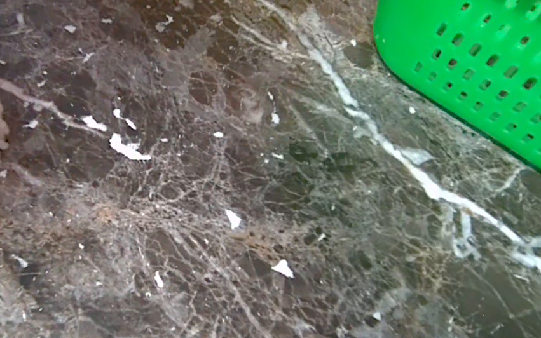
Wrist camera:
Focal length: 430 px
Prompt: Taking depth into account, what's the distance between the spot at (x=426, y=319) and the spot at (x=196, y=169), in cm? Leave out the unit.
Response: 11

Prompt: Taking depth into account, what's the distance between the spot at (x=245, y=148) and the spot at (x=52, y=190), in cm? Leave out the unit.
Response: 9

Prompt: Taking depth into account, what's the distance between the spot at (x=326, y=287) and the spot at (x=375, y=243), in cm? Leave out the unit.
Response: 3

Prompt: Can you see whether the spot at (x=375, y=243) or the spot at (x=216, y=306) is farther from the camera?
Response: spot at (x=375, y=243)

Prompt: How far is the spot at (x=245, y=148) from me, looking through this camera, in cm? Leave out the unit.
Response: 20

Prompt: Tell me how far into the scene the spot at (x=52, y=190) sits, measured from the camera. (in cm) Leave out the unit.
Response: 17

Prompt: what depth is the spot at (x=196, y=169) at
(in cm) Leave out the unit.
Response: 19

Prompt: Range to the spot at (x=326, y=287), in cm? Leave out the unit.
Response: 18

